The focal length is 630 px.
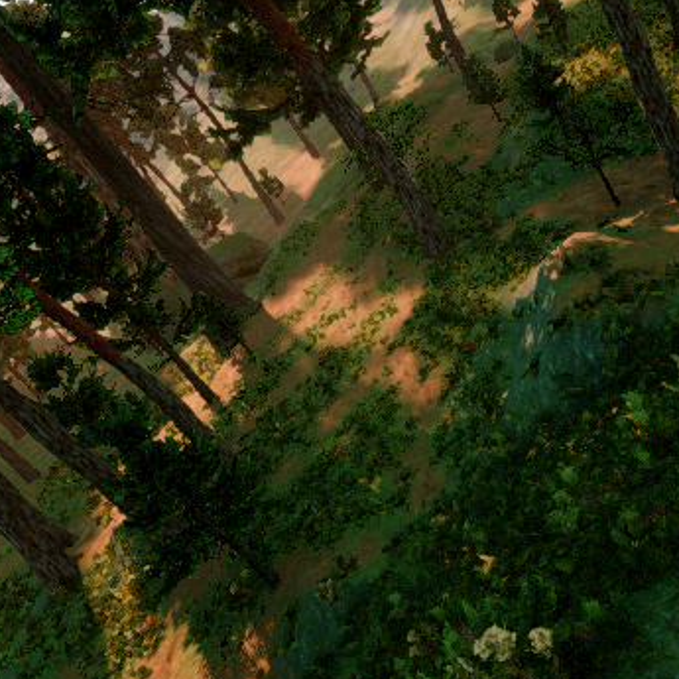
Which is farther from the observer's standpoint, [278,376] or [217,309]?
[217,309]

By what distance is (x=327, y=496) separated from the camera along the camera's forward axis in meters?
18.1

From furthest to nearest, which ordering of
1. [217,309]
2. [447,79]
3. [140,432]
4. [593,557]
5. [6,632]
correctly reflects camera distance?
[447,79], [217,309], [6,632], [140,432], [593,557]

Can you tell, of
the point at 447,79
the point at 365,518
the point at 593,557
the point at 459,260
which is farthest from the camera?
the point at 447,79

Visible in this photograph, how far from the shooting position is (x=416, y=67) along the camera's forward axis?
5385 cm

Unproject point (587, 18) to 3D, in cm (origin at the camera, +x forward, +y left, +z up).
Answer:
(3080, -1313, 1696)

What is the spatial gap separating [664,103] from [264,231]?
4113 centimetres

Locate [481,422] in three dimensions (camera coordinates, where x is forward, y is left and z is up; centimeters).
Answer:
(1539, -356, -200)

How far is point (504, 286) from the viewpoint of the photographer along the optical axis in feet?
62.0

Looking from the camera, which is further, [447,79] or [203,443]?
[447,79]

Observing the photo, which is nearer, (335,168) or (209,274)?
(209,274)

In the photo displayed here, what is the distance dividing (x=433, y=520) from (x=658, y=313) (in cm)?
658

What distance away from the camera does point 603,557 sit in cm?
486

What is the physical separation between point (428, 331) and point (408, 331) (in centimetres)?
120

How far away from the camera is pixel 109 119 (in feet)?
182

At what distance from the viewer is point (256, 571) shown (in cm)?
1662

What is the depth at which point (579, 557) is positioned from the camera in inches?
222

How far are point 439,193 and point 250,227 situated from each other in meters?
29.8

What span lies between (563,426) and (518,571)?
4820 mm

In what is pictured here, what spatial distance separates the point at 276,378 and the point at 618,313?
632 inches

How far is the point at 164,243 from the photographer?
30.6 metres

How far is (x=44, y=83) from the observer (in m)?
27.3

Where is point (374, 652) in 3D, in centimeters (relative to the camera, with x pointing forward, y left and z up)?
(1315, -81, -624)
